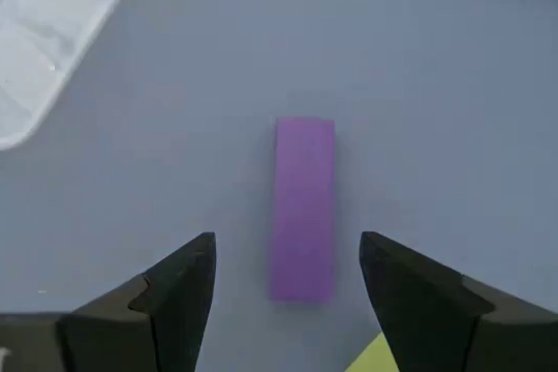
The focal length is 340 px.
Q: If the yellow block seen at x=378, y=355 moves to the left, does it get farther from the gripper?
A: no
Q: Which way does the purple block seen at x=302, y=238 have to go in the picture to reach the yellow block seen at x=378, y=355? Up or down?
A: down
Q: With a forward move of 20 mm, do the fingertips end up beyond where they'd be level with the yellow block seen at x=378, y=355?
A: yes
